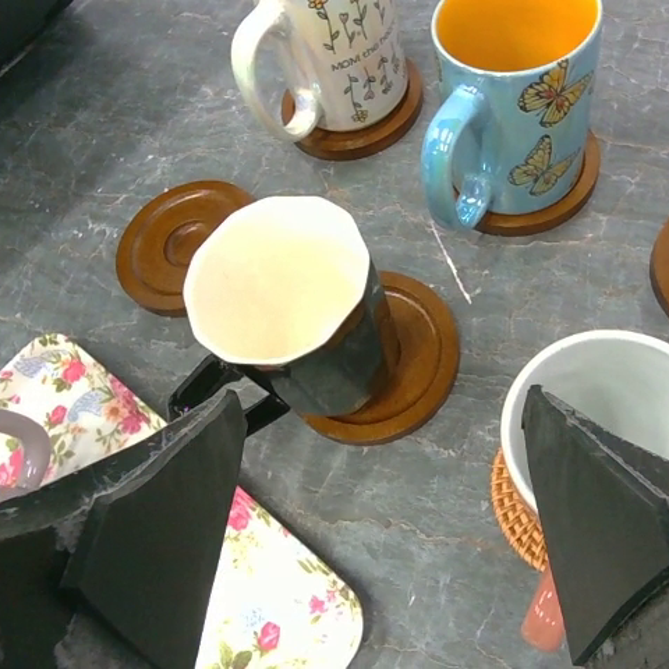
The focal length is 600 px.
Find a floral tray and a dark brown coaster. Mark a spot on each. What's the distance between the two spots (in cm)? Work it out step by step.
Floral tray: pixel (282, 609), depth ≈ 31.1 cm
Dark brown coaster: pixel (176, 222), depth ≈ 43.7 cm
Offset across the image ≈ 24.5 cm
Depth offset = 43.7 - 31.1 = 12.6 cm
Total distance = √(offset across the image² + depth offset²) = √(24.5² + 12.6²) = 27.6 cm
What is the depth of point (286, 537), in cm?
31.8
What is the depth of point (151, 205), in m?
0.445
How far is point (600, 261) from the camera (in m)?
0.369
